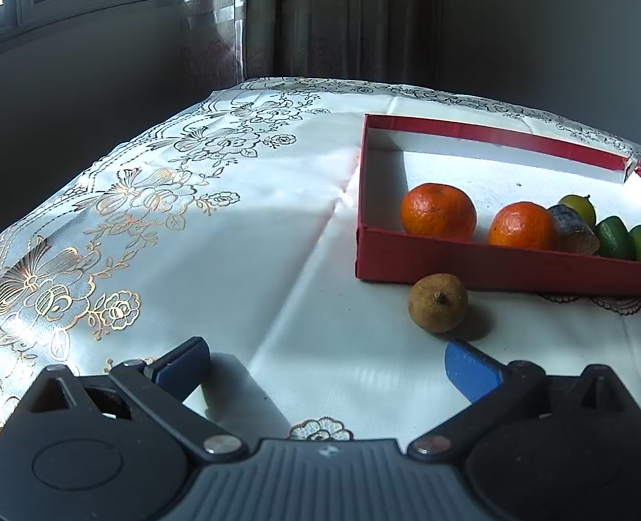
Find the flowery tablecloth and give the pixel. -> x=290, y=249
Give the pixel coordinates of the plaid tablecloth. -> I don't see any plaid tablecloth in this image.
